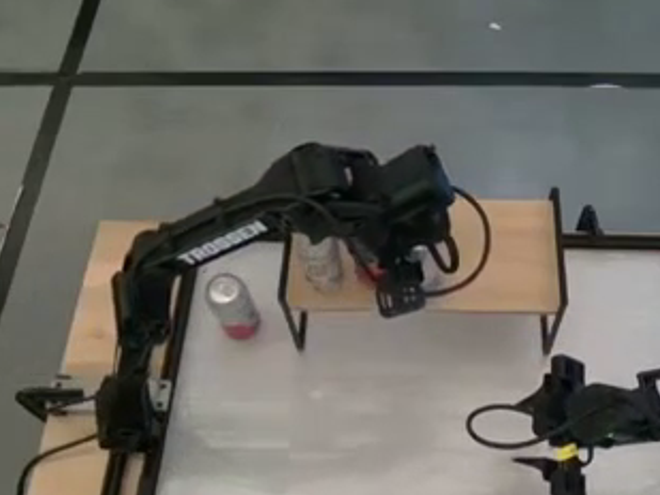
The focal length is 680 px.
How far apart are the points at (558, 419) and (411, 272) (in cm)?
24.4
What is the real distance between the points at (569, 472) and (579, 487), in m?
0.028
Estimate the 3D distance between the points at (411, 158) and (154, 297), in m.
0.294
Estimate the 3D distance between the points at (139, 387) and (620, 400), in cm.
59.2
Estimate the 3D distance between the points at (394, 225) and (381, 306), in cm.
9.8
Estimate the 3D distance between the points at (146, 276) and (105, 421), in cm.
35.2
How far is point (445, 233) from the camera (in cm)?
75.7
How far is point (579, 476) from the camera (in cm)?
84.1
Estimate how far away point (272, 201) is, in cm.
63.6
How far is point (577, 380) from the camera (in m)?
0.876
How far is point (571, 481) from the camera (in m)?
0.826
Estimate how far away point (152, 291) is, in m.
0.684
